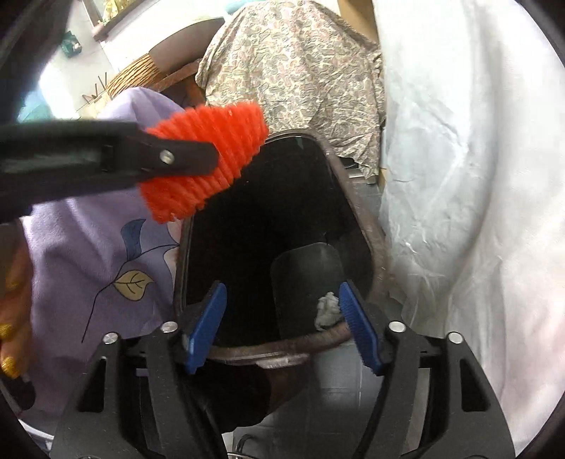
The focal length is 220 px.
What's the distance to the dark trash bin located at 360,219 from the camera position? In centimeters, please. Looks like 20.4cm.
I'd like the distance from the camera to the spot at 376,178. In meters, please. The spot at 376,178 sits about 0.797m away.
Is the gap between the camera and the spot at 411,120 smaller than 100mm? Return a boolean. False
